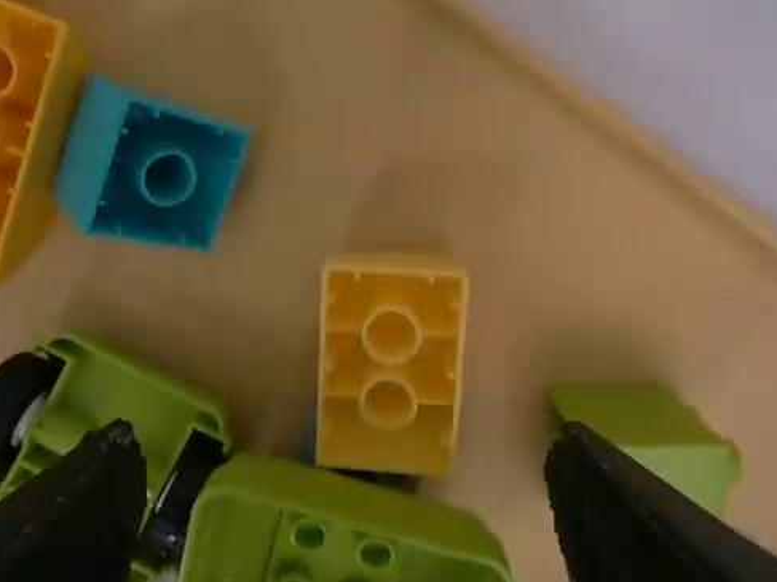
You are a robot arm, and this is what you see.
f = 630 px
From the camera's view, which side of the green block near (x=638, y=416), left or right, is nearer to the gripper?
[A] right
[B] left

B

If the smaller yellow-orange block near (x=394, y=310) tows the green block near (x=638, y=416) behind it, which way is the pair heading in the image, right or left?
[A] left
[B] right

A

